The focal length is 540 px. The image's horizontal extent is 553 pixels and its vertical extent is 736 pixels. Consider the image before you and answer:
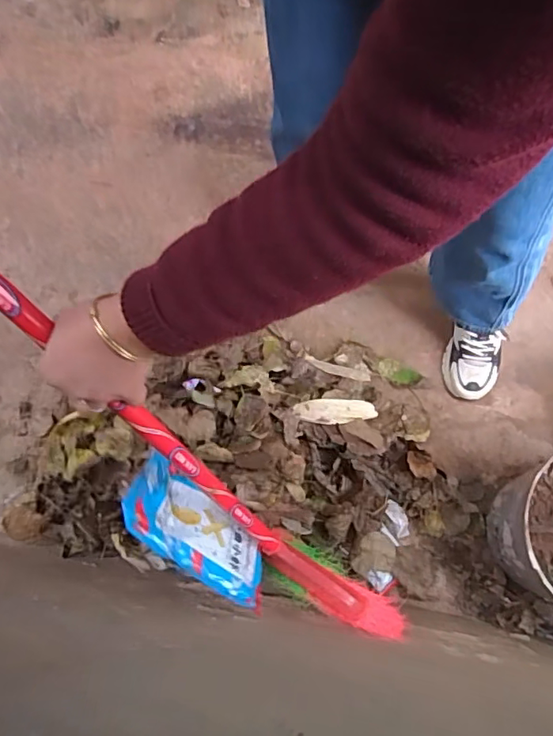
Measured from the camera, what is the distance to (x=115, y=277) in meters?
1.121

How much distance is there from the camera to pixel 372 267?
1.026 ft

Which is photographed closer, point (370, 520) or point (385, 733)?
point (385, 733)

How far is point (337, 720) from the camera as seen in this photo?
1.208 feet

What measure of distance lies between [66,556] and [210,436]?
1.026 ft

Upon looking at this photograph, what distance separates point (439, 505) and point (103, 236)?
2.790ft

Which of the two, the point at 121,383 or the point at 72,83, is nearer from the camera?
the point at 121,383

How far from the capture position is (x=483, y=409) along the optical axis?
3.353ft

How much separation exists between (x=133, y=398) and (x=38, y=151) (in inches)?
39.00

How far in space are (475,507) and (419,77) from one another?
2.719ft

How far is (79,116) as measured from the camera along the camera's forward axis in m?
1.267

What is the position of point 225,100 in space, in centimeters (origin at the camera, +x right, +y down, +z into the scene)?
(-11.4, -60.7, 126.4)

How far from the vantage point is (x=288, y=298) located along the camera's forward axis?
34.2cm

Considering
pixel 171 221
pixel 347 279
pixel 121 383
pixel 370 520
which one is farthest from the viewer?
pixel 171 221

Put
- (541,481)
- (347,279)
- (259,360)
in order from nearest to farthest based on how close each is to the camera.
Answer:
(347,279), (541,481), (259,360)

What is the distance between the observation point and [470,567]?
0.911m

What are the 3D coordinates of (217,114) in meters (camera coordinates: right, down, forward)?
(-0.130, -0.569, 1.248)

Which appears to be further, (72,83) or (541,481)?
(72,83)

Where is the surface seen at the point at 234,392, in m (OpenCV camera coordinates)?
(-0.066, 0.042, 0.870)

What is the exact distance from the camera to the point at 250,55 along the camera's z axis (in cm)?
130.1

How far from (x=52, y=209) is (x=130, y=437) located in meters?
0.605

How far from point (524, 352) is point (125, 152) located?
3.108 ft

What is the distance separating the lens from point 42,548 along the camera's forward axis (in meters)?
0.885
